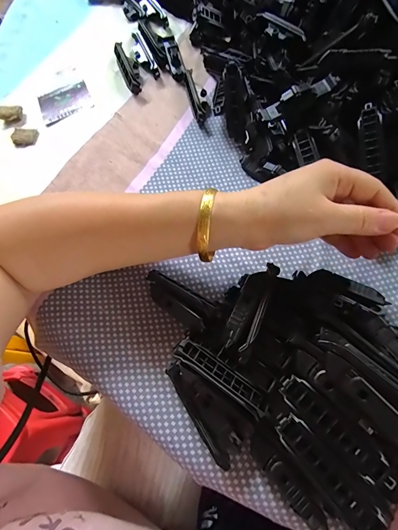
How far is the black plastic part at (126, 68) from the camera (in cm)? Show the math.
Edge pixels: (116, 42), (138, 94)
Physical span ≈ 6.9 cm
Apparent span = √((138 - 116)² + (94 - 42)²) = 56 px
Focal length ≈ 310 px
Distance from the camera = focal length · physical span / apparent span = 310 · 6.9 / 56 = 38.2 cm
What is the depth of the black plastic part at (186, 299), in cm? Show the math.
Edge pixels: (146, 277), (215, 318)
Physical span ≈ 6.5 cm
Apparent span = √((215 - 146)² + (318 - 277)²) = 80 px
Distance from the camera = focal length · physical span / apparent span = 310 · 6.5 / 80 = 25.2 cm
